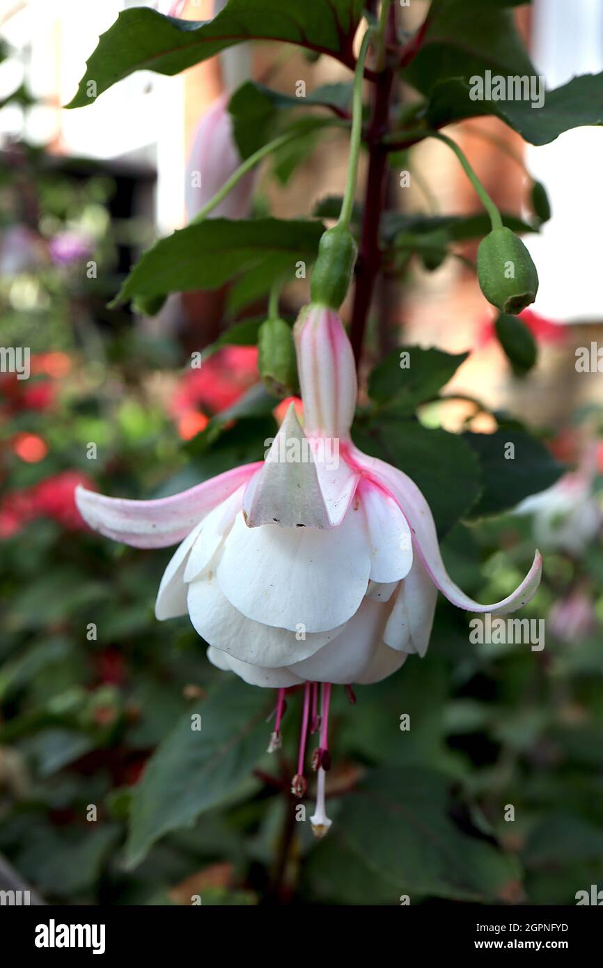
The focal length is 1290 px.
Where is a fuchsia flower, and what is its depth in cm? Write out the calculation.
Pixel: (302, 551)
Edge pixels: (302, 312), (325, 831)
Apparent span = √((325 - 302)² + (831 - 312)²) = 520 px
Real span ≈ 7.8 cm
Depth = focal length · real span / apparent span = 1290 · 7.8 / 520 = 19.4 cm
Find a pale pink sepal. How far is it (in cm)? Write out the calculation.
Pixel: (432, 544)
Edge pixels: (350, 451), (515, 610)
Apparent span = √((515 - 350)² + (610 - 451)²) = 229 px
Real span ≈ 3.4 cm
Depth = focal length · real span / apparent span = 1290 · 3.4 / 229 = 19.2 cm
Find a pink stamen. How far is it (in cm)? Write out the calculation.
Pixel: (304, 730)
Edge pixels: (300, 776), (308, 682)
Apparent span = √((308 - 300)² + (776 - 682)²) = 94 px
Real span ≈ 1.5 cm
Depth = focal length · real span / apparent span = 1290 · 1.5 / 94 = 20.6 cm
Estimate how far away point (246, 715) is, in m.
0.275
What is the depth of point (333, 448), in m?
0.205
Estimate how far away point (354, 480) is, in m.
0.197
